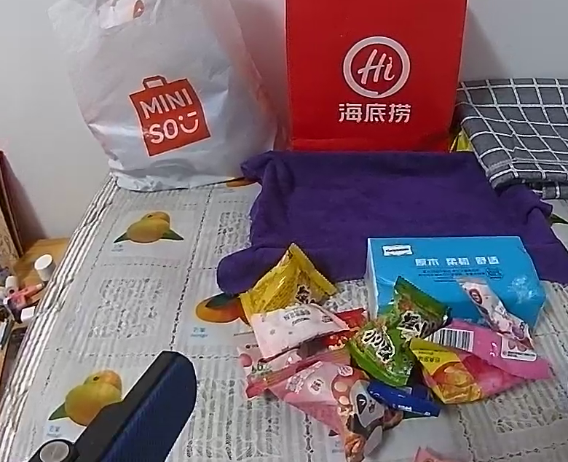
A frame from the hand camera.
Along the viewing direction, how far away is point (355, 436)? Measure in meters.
0.275 m.
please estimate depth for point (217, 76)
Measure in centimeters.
51.5 cm.
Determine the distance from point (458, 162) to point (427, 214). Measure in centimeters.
11.3 cm.
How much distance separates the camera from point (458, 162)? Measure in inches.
22.9 in.
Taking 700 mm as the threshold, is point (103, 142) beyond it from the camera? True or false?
False.
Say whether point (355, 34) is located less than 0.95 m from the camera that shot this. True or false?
True.
